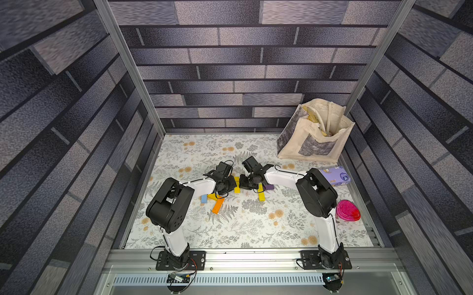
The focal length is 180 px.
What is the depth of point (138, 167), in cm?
98.2
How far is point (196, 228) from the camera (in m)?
0.842
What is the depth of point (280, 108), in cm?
112.9
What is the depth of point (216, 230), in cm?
83.7
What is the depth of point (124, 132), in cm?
86.3
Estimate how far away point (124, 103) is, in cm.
87.0
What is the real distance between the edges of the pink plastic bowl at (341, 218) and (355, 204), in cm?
8.9
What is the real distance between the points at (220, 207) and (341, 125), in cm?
76.3
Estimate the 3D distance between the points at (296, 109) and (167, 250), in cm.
88.2
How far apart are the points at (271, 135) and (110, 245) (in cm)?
104.0
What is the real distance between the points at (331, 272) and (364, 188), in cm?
47.5
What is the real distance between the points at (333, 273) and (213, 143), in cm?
91.2
